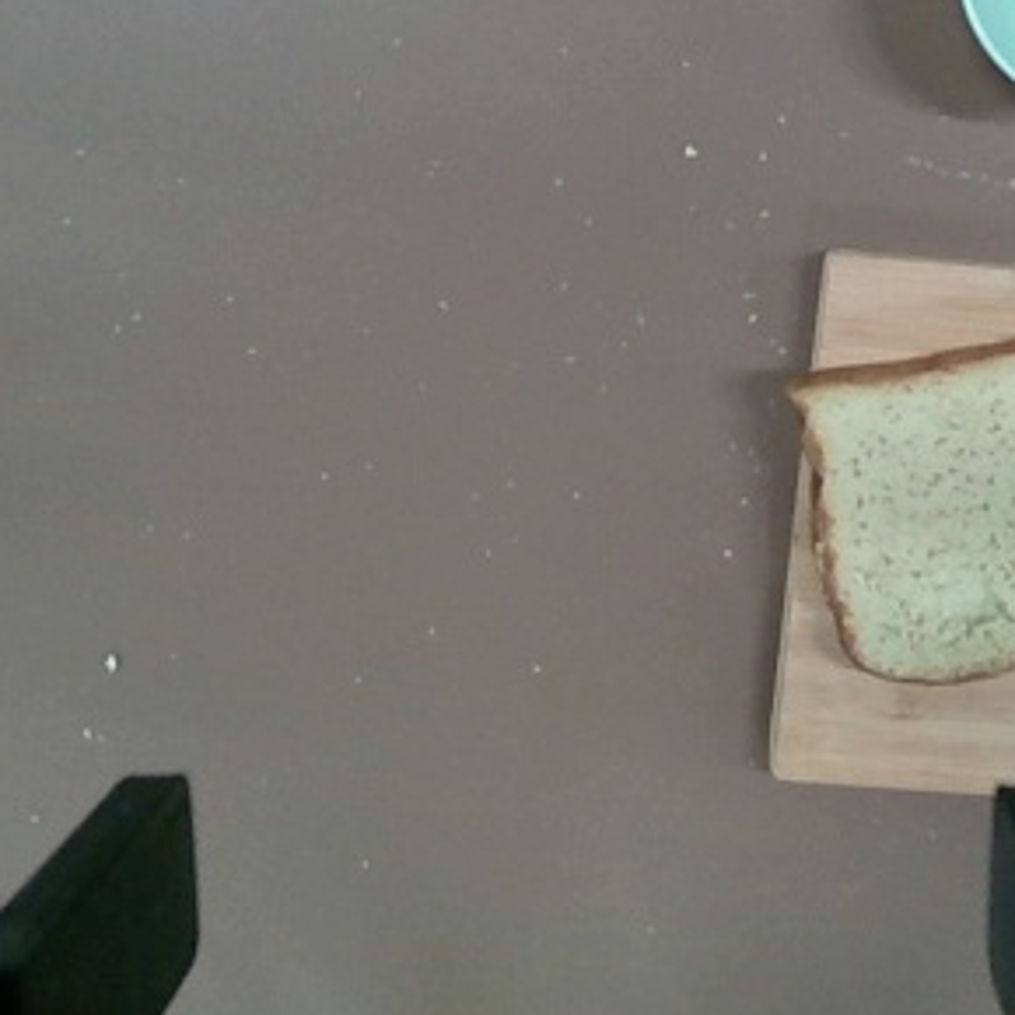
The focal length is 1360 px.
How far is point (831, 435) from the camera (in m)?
0.556
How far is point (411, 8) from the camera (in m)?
0.552
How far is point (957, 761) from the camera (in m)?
0.604
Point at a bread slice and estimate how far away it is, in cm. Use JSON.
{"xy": [939, 449], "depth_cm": 55.7}
